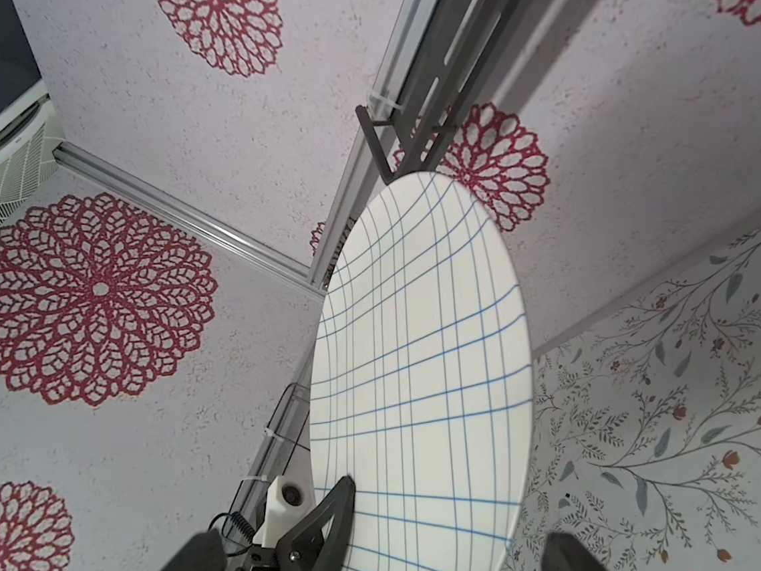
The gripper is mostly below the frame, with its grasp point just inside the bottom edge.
Hey, is the hand aimed at the plate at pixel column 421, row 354 to within about 0.02 m?
a. No
b. Yes
a.
What is the remaining forward travel for the fingers to reach the plate?
a. 0.081 m
b. 0.153 m
c. 0.043 m
b.
